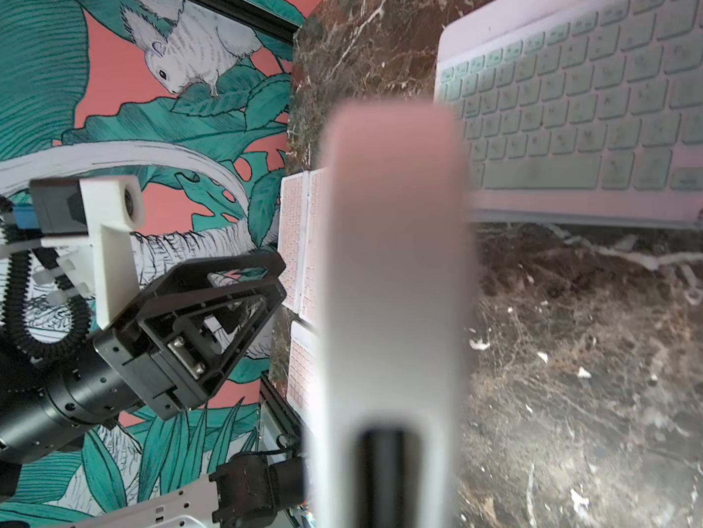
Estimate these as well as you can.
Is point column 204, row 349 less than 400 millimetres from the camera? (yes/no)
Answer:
yes
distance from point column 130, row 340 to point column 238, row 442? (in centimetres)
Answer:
70.4 centimetres
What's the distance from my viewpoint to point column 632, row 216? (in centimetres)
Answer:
17.4 centimetres
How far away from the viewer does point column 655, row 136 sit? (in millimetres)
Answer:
162 millimetres
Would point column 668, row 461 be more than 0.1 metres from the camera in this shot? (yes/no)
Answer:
yes
